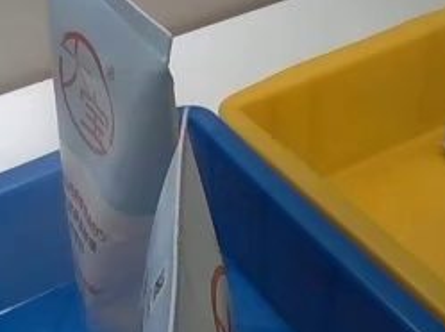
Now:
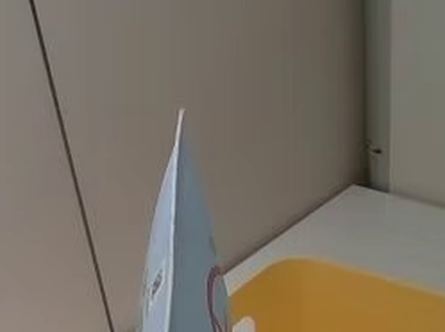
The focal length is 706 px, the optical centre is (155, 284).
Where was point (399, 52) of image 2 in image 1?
out of view
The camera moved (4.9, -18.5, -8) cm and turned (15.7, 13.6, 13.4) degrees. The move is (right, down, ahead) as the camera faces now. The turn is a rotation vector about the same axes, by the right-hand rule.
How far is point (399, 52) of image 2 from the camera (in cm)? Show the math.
Same point in image 1: out of view, so can't triangulate
Depth ≈ 83.3 cm
